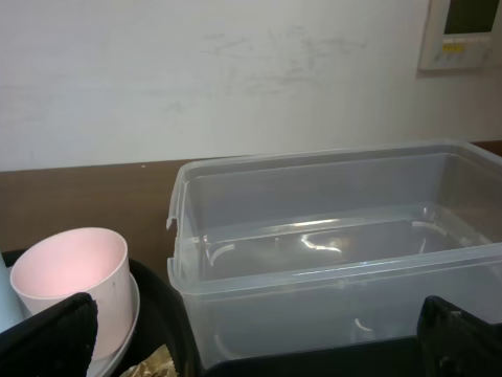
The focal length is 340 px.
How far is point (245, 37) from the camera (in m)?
0.542
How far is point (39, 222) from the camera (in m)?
0.458
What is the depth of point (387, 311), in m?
0.241
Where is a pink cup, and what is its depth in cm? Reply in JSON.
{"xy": [75, 262], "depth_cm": 27.6}
